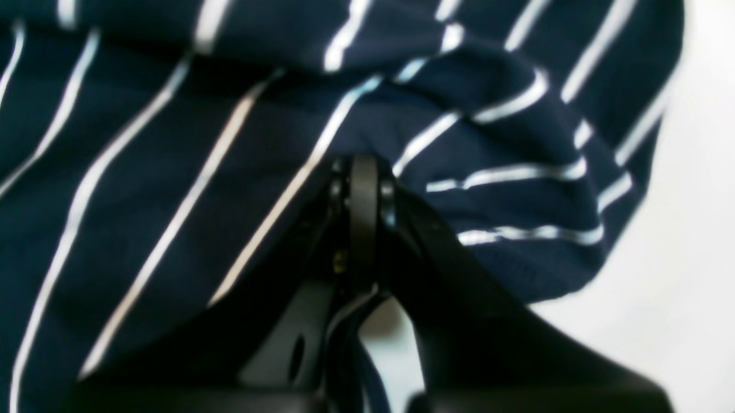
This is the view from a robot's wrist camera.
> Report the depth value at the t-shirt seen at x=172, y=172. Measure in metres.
Roughly 0.118 metres.
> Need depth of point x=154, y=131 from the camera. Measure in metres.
Close to 0.115 metres.
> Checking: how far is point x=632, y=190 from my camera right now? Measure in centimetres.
Estimated at 12.7 centimetres.
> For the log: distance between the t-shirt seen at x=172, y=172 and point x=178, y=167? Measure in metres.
My estimate is 0.003 metres.
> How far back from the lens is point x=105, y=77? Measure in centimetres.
I'd say 10.9 centimetres.
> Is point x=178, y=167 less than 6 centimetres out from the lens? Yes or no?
No.
